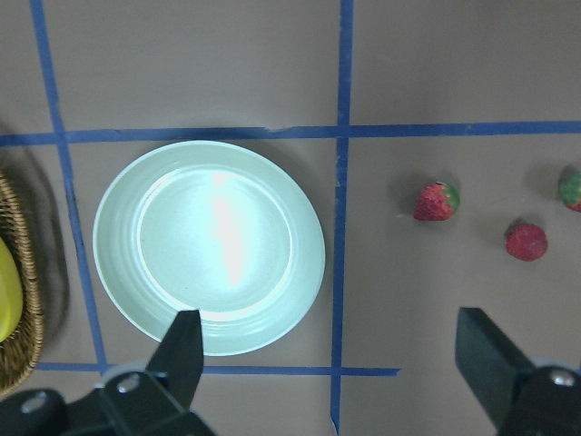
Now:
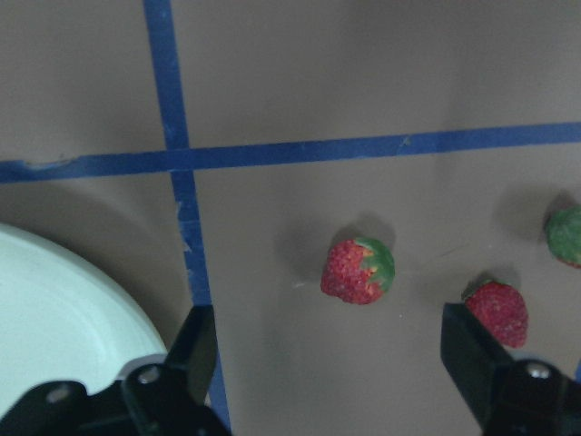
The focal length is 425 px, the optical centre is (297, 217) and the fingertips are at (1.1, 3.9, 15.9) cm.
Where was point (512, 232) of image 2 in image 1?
[537, 191]
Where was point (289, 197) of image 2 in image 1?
[399, 157]
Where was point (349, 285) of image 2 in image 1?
[432, 204]
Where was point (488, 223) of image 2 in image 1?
[521, 184]
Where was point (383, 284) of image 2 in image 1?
[453, 206]
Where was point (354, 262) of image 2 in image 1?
[436, 191]
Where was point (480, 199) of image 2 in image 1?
[516, 166]
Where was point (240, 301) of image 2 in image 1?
[362, 222]
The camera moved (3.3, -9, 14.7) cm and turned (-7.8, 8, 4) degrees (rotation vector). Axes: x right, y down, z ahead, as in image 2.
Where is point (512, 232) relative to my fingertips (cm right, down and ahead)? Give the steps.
Same point in image 1: (537, 191)
Lens distortion: small
Corrected for the turn = (537, 191) rotated by (7.8, -8, -4) degrees = (464, 122)
Parallax in y = 122 - 232 = -110 px
Pixels from centre = 122 - 217 = -95 px
Depth = (focal length × move down - pixels from centre × move ahead) / parallax = (425 × (-9) - (-95) × 14.7) / (-110) = (-3825 - (-1396.5)) / (-110) = -2428.5 / (-110) = 22.1 cm
Right of the camera = (x - centre x) × depth / focal length = (512 - 297) × 22.1 / 425 = 11.2 cm
Down from the camera = (y - centre y) × depth / focal length = (232 - 217) × 22.1 / 425 = 0.8 cm
Offset = (right, down, depth) - fingertips = (11.2, 0.8, 22.1) - (1.1, 3.9, 15.9) = (10.1, -3.1, 6.2) cm
Between the fingers? no
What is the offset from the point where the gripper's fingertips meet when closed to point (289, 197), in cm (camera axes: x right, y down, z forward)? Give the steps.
Same point in image 1: (399, 157)
Lens distortion: small
Corrected for the turn = (399, 157) rotated by (7.8, -8, -4) degrees = (333, 93)
Parallax in y = 93 - 197 = -104 px
Pixels from centre = 93 - 217 = -124 px
Depth = (focal length × move down - pixels from centre × move ahead) / parallax = (425 × (-9) - (-124) × 14.7) / (-104) = (-3825 - (-1822.8)) / (-104) = -2002.2 / (-104) = 19.3 cm
Right of the camera = (x - centre x) × depth / focal length = (289 - 297) × 19.3 / 425 = -0.4 cm
Down from the camera = (y - centre y) × depth / focal length = (197 - 217) × 19.3 / 425 = -0.9 cm
Offset = (right, down, depth) - fingertips = (-0.4, -0.9, 19.3) - (1.1, 3.9, 15.9) = (-1.5, -4.8, 3.4) cm
Between the fingers? no
